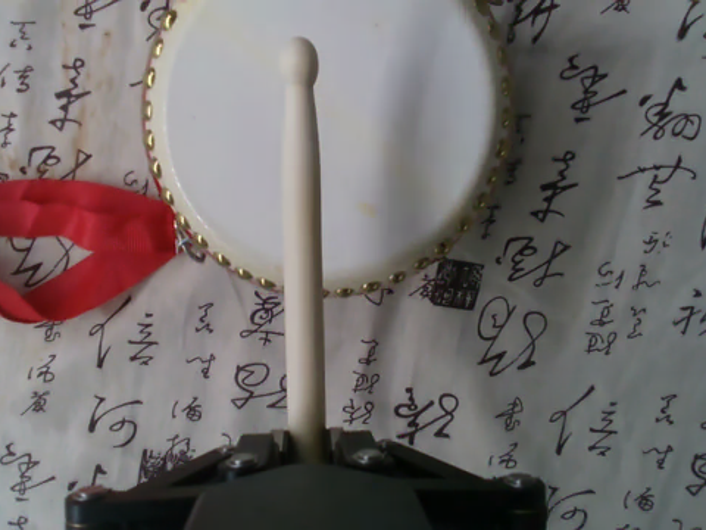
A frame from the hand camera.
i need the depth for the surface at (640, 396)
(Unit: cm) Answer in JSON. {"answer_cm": 43.5}
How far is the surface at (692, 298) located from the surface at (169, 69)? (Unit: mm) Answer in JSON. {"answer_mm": 337}
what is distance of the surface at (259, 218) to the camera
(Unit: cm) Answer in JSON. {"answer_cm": 29.2}
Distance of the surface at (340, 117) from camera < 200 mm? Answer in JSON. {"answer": false}
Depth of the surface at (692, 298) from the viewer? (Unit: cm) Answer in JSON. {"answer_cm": 42.3}
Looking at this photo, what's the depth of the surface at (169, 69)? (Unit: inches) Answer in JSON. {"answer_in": 11.0}
